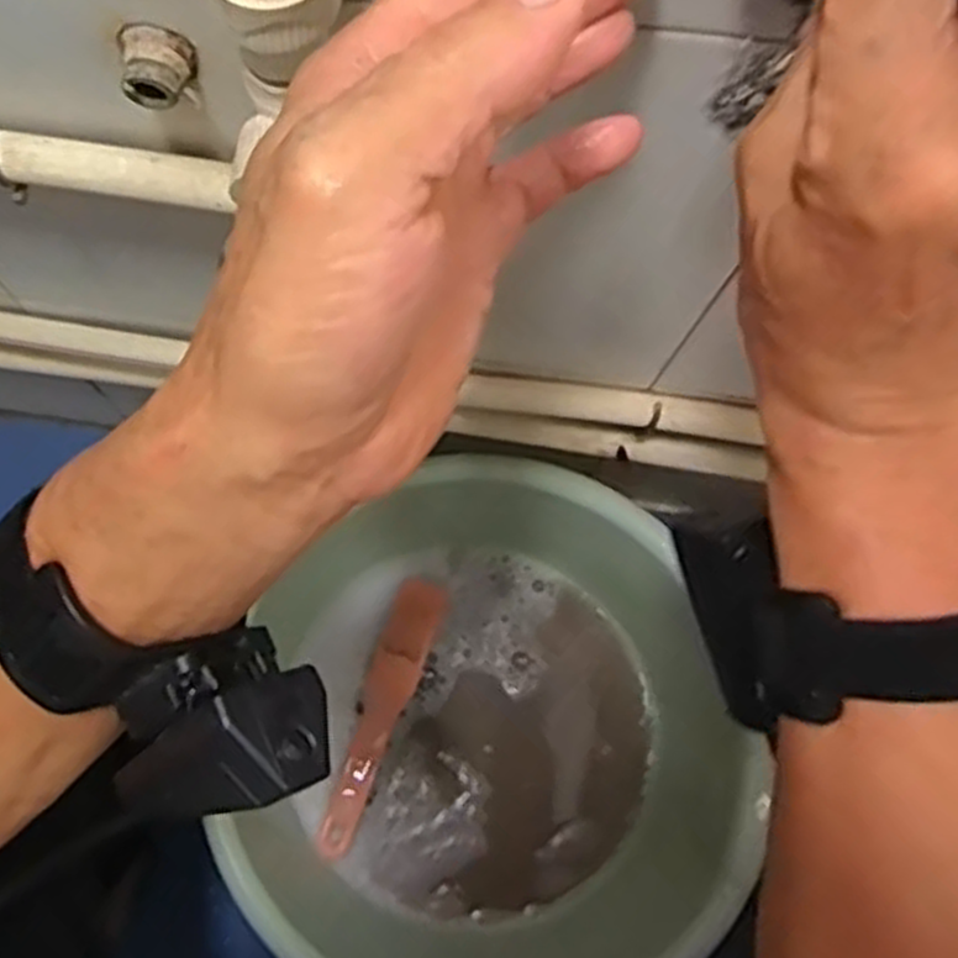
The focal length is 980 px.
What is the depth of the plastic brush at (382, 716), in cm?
78.2
